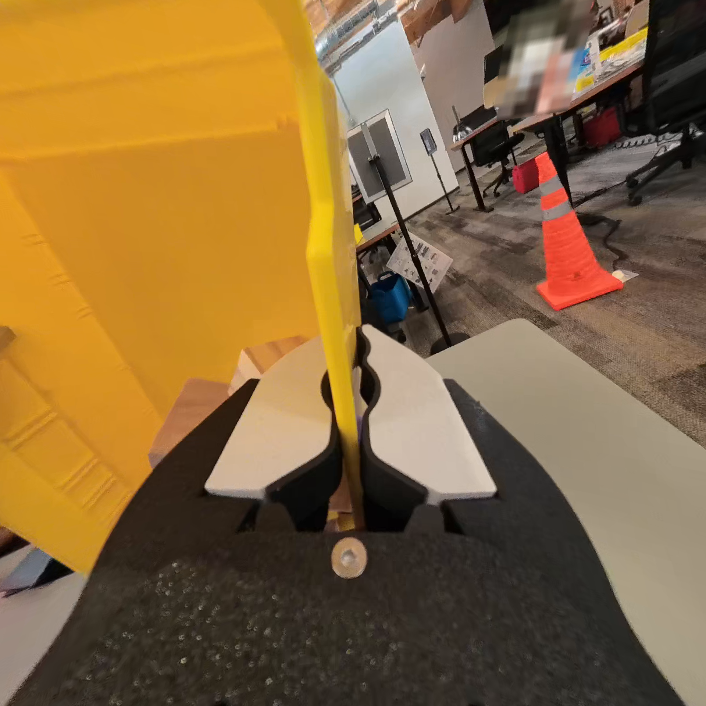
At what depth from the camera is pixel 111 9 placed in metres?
0.09

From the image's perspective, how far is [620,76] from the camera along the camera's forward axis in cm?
159.7

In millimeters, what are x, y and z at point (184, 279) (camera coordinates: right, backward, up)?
(-94, -165, 41)

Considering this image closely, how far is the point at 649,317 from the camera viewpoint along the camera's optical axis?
1206 mm

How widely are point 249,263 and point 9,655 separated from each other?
792 millimetres

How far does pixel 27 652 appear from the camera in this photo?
1.506 feet

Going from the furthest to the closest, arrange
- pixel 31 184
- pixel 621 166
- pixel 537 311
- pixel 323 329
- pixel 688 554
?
pixel 621 166
pixel 537 311
pixel 688 554
pixel 31 184
pixel 323 329

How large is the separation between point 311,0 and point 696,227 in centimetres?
499.3

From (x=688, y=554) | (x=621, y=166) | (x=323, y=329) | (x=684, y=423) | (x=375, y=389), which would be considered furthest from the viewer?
(x=621, y=166)

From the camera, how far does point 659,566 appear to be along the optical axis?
19.9 centimetres

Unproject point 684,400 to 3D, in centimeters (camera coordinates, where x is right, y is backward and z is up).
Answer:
(101.0, -90.2, -14.5)

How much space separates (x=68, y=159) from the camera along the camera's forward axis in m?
0.14

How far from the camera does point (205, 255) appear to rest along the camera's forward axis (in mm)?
157

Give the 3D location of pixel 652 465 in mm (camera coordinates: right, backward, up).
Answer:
(248, -245, -93)

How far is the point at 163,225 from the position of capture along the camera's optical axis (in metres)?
0.15

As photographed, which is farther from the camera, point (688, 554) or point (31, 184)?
point (688, 554)

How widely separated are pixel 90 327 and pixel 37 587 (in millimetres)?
795

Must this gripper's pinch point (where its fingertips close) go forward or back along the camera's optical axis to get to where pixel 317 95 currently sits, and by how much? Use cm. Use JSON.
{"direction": "back", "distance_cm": 9.0}

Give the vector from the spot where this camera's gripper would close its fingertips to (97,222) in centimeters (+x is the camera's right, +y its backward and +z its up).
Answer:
(-13.4, -1.3, 5.9)

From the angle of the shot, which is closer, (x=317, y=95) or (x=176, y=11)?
(x=317, y=95)

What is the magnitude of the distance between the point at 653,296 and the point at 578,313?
0.26 meters

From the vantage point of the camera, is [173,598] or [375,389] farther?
[375,389]

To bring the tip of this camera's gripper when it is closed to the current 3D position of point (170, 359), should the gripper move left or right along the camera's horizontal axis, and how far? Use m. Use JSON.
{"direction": "left", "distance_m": 0.120}

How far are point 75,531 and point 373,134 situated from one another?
1613 millimetres

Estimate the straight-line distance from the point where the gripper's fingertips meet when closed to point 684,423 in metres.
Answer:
1.21

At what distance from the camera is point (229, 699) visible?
0.04 m

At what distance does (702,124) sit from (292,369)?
319.5 cm
